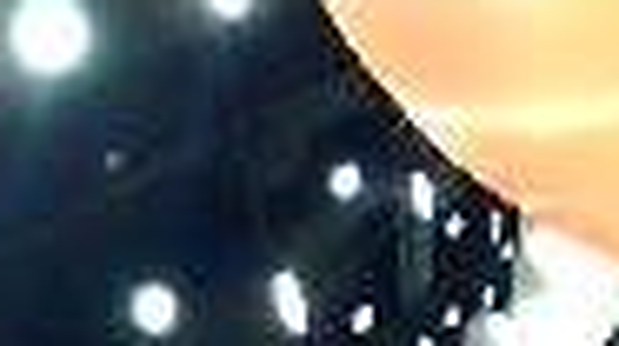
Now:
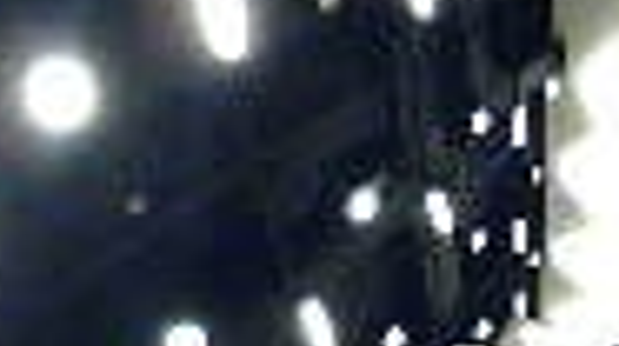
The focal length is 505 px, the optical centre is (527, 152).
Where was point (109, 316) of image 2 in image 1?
[82, 271]
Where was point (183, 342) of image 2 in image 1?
[151, 306]
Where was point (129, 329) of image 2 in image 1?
[100, 287]
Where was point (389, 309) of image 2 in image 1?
[358, 291]
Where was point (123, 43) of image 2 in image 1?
out of view
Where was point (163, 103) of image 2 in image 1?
[156, 52]
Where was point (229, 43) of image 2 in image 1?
out of view
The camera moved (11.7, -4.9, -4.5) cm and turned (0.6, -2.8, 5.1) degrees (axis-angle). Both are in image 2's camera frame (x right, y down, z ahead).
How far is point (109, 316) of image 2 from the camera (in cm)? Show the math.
Same point in image 1: (82, 271)
Lens distortion: too large to triangulate
Depth: about 264.5 cm
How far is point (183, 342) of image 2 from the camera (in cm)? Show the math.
Same point in image 1: (151, 306)
Lens distortion: too large to triangulate
Depth: about 302.2 cm
